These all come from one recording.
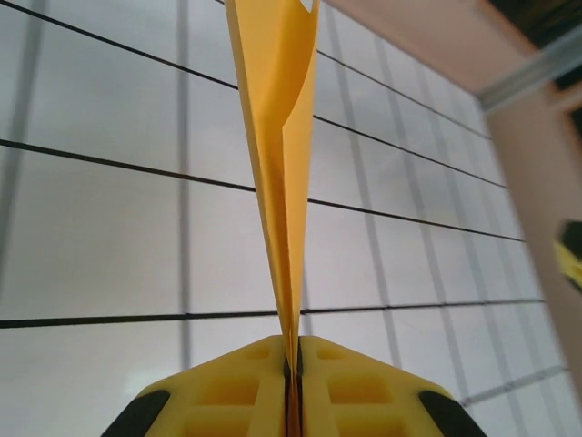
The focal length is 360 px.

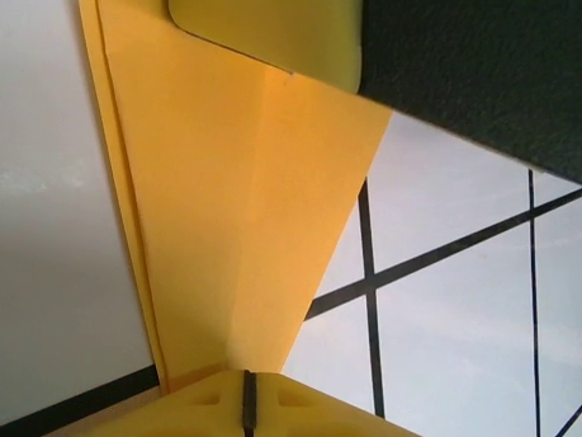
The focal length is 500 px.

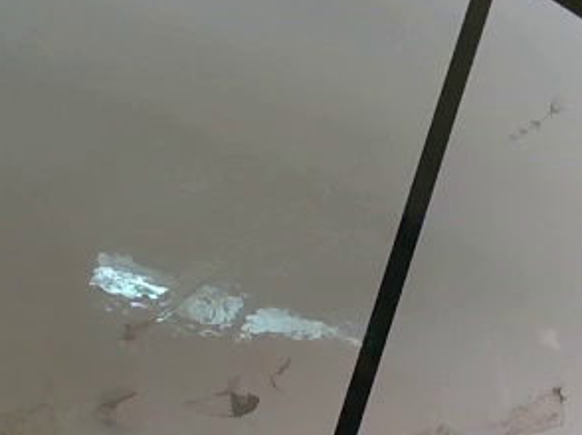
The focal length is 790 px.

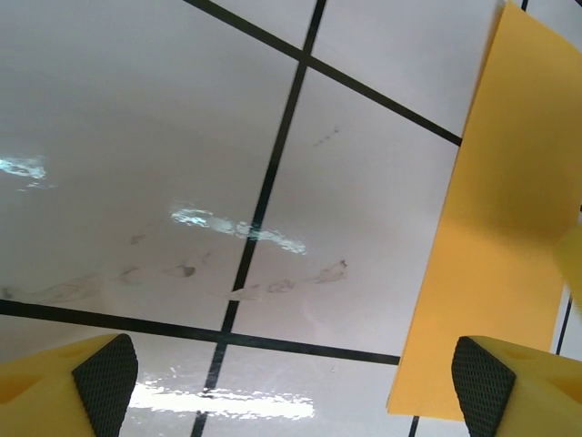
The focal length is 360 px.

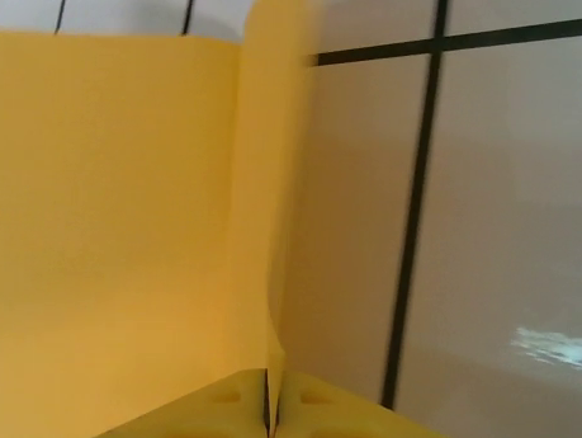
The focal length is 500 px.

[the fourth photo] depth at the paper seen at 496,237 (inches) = 6.9
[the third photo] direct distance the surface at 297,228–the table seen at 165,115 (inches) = 0.9
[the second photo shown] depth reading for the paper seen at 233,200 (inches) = 3.7
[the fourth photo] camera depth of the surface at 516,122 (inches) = 6.9
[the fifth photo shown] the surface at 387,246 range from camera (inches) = 5.1
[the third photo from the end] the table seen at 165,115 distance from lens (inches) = 4.3
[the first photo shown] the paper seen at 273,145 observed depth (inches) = 2.8
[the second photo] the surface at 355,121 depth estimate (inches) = 4.6
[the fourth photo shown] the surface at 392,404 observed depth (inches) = 6.1
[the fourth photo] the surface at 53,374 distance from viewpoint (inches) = 2.7
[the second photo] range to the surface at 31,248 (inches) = 2.7
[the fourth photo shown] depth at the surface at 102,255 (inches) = 4.1
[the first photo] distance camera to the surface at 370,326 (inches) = 12.8
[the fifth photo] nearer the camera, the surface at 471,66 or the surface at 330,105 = surface at 471,66
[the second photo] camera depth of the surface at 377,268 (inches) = 5.0
